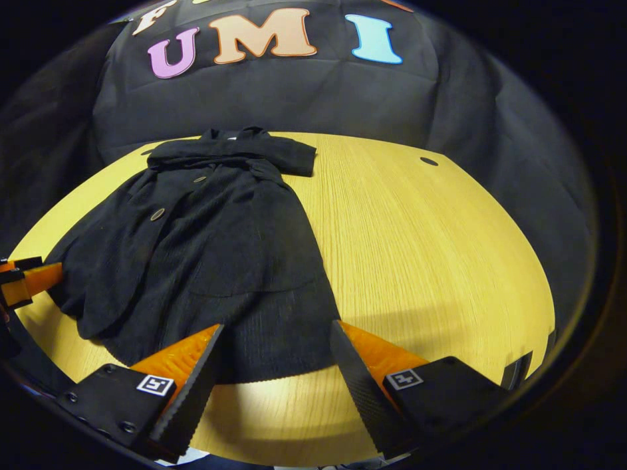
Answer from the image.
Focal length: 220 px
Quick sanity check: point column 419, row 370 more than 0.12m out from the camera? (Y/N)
N
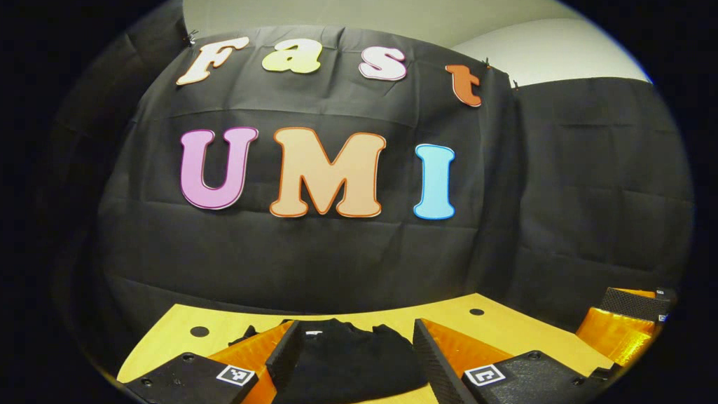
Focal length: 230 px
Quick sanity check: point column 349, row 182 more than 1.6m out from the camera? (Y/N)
N
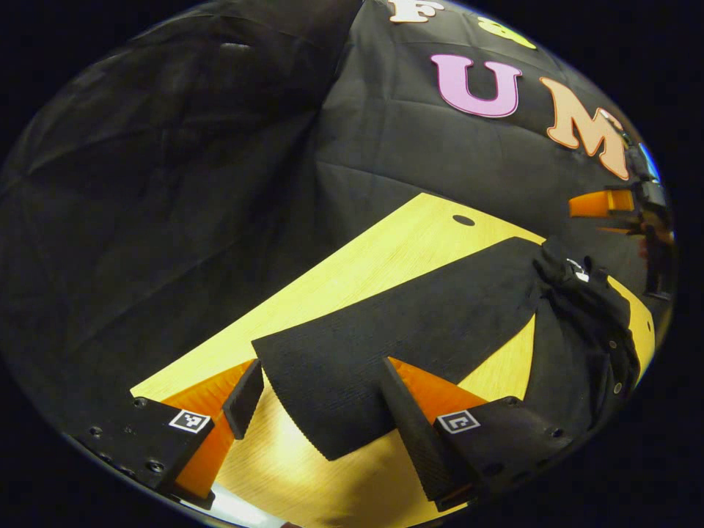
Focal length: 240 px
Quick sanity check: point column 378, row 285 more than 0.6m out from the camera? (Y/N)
N
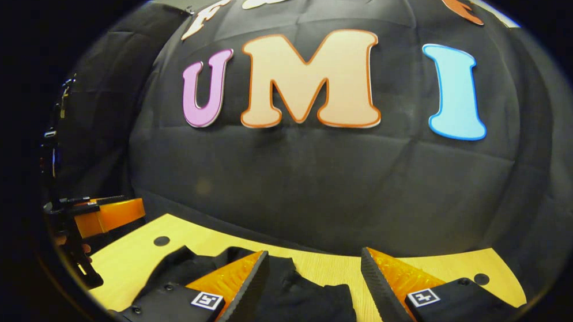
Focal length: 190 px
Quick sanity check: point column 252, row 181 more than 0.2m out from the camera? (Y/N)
Y
